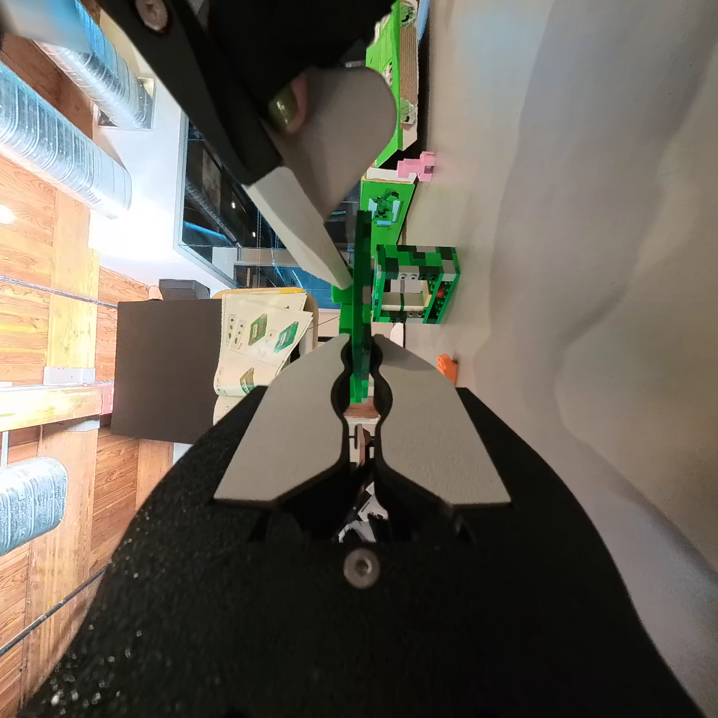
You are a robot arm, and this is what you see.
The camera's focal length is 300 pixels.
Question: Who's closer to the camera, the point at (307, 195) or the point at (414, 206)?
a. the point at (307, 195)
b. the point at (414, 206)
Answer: a

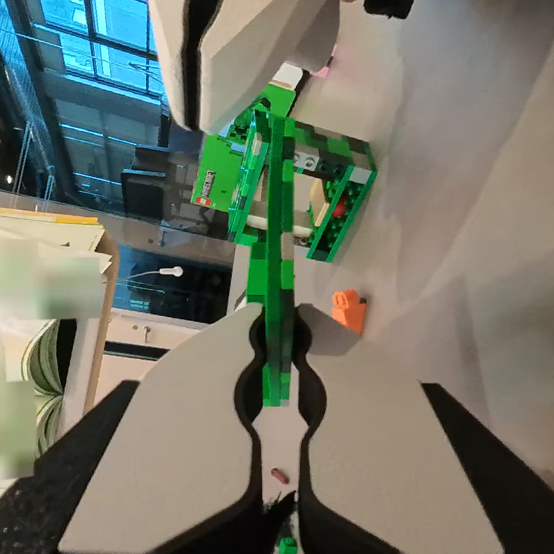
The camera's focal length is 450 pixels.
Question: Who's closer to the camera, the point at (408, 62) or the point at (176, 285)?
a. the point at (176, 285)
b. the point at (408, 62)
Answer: b

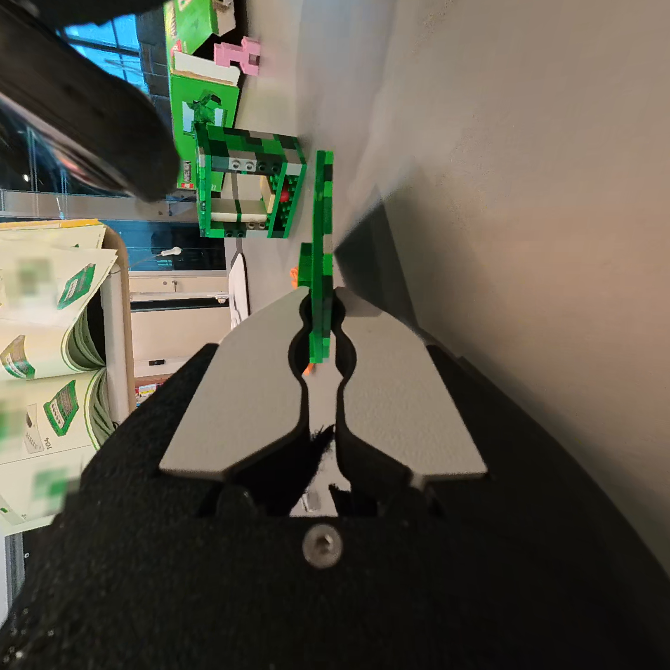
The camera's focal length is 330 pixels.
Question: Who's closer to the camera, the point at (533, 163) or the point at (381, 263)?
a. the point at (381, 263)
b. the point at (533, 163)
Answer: b

